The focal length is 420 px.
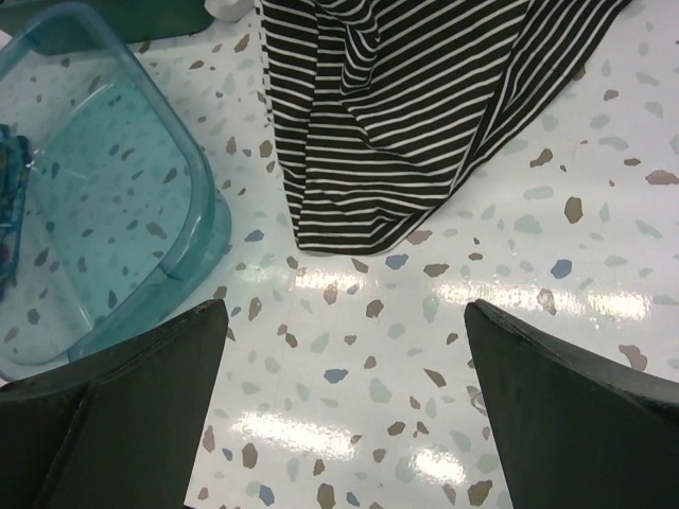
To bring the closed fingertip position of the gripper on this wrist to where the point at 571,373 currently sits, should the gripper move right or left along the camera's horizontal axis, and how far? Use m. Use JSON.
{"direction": "right", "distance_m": 0.045}

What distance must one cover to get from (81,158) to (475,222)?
451 millimetres

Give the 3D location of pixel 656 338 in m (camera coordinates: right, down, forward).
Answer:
(0.203, 0.051, 0.271)

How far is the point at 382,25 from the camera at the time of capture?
292 mm

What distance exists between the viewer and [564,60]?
0.33 m

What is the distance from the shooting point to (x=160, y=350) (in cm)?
9.9

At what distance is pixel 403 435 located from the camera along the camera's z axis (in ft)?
1.00

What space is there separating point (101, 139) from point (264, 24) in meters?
0.29

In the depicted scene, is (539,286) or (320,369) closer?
(539,286)

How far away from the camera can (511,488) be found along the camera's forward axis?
111 mm

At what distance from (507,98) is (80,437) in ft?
1.13

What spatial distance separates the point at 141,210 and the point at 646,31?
0.48m

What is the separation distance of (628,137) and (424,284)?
0.611 ft

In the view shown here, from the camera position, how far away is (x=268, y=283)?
36.8 centimetres

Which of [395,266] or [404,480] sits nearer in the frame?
[404,480]

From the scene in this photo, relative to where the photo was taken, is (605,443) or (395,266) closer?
(605,443)

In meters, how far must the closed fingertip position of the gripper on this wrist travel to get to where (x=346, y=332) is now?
0.19

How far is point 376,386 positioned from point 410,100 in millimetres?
214

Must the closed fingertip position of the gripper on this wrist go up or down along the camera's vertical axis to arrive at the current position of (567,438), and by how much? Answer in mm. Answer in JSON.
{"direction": "down", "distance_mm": 17}

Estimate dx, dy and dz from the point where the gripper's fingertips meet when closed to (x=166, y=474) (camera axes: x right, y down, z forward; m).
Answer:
(-0.043, 0.035, -0.048)

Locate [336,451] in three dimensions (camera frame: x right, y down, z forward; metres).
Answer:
(-0.008, 0.145, 0.316)

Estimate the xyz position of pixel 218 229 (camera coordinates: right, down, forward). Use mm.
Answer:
(-117, -28, 376)

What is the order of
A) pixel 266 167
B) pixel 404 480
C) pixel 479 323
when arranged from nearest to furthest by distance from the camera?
1. pixel 479 323
2. pixel 404 480
3. pixel 266 167

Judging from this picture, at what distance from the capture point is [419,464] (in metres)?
0.30

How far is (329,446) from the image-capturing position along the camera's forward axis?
31.9 centimetres

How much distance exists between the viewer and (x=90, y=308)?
42.5 centimetres

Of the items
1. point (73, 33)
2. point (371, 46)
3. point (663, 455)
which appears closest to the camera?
point (663, 455)
